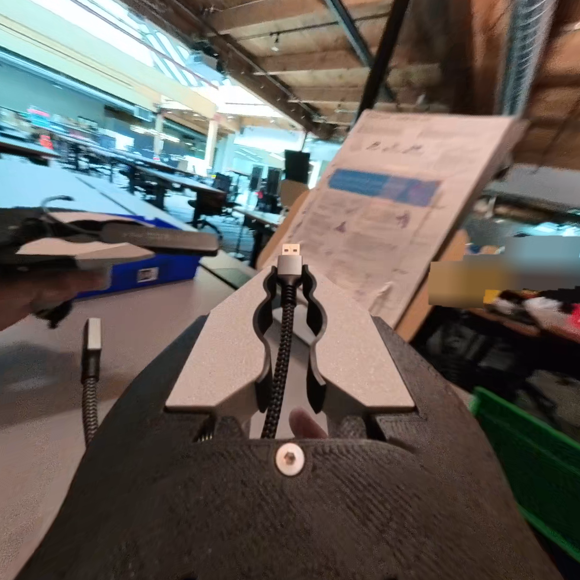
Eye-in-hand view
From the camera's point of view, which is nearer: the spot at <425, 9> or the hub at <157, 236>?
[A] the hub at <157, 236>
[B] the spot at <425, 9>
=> A
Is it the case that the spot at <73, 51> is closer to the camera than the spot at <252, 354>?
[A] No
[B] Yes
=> A
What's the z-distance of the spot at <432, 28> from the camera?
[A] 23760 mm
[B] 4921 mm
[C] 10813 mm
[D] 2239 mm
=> D
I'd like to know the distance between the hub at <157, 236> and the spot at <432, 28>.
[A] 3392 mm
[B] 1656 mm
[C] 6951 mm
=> A
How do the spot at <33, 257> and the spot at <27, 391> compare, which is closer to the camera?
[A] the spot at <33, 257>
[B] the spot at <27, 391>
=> A
